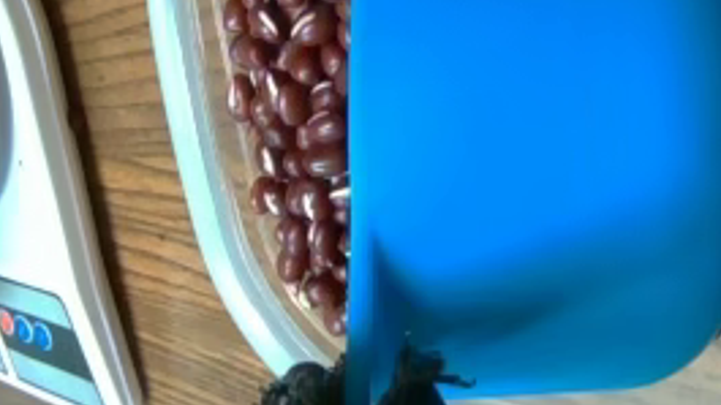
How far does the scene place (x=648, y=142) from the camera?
96mm

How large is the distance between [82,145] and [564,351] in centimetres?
25.7

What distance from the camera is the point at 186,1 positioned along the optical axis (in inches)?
6.05

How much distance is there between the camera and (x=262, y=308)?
0.563ft

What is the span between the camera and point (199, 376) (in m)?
0.328

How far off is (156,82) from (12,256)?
0.105 metres

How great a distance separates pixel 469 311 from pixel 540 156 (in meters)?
0.019

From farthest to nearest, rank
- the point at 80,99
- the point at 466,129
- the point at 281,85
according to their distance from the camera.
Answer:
the point at 80,99 → the point at 281,85 → the point at 466,129

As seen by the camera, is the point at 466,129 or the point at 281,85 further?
the point at 281,85

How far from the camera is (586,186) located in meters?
0.097

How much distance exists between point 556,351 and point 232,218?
0.265ft

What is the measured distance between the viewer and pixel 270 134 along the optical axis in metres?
0.149

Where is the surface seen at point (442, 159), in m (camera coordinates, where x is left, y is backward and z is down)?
(-0.009, -0.096, -0.005)

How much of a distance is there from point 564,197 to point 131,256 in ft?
0.843

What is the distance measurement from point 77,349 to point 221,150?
20.2cm

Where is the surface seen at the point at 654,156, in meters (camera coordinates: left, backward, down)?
(-0.032, -0.096, -0.005)

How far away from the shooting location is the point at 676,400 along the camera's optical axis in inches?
8.06

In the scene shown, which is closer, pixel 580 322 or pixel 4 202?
pixel 580 322

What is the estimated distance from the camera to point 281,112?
0.470 ft

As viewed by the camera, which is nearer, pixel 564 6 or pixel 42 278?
pixel 564 6

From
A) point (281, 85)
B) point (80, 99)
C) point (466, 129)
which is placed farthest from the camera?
point (80, 99)

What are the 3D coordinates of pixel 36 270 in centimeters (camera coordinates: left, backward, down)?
(12.0, -33.5, 2.4)

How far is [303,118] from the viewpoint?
0.141 m
